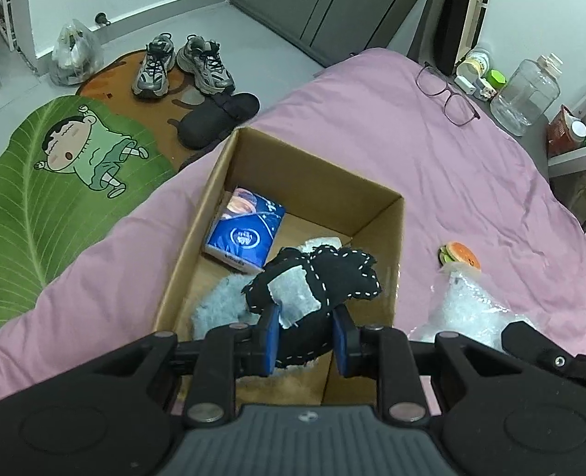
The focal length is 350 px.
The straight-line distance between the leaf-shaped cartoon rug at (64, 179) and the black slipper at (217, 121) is 17.9 inches.
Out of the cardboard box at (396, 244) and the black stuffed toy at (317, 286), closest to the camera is the black stuffed toy.
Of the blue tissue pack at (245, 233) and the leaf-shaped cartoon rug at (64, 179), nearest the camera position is the blue tissue pack.
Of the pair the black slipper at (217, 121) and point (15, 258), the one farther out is the black slipper at (217, 121).
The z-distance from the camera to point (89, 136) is 32.0 inches.
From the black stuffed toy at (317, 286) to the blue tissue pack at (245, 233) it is 6.3 inches.
